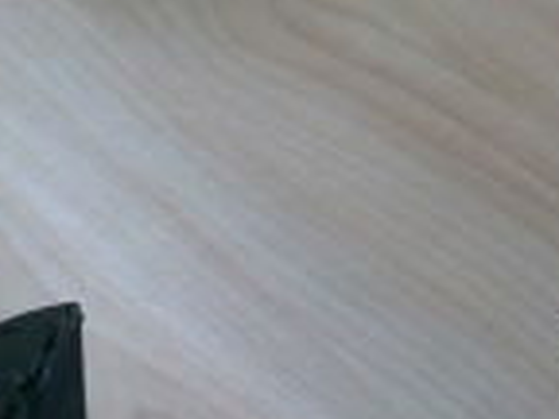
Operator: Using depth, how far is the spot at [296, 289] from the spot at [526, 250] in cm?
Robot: ~6.1 centimeters.
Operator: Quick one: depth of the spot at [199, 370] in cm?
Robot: ~20.0 centimeters.
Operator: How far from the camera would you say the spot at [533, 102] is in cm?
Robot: ~24.1 centimeters.
